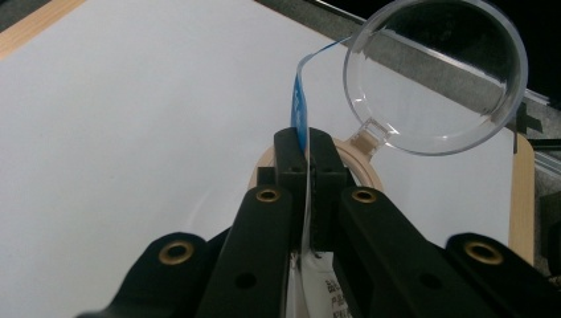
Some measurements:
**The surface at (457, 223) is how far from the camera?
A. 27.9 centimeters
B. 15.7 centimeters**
A.

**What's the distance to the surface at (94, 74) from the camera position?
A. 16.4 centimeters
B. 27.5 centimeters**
B.

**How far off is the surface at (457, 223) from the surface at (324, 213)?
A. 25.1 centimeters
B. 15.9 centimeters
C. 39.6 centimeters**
A.

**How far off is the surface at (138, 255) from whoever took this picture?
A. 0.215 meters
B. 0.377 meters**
A.

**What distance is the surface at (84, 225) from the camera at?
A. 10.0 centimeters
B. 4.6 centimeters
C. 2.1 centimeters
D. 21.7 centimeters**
D.

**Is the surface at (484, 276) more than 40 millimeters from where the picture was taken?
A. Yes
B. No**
A.

